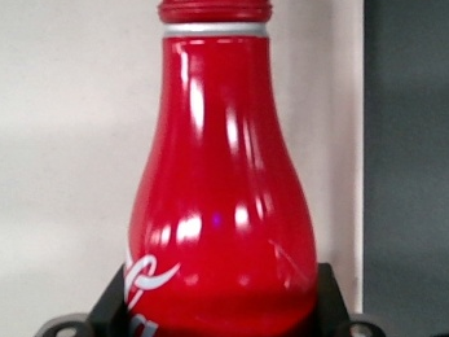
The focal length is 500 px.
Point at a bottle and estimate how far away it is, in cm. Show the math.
Pixel: (221, 265)
Opposite edges: (140, 185), (300, 185)
Apparent size = 300 - 140 = 160 px
Actual size ≈ 4.1 cm
Distance = focal length × actual size / apparent size = 500 × 4.1 / 160 = 12.8 cm
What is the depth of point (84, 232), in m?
0.184
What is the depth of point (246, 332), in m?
0.118
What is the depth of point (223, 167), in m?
0.121
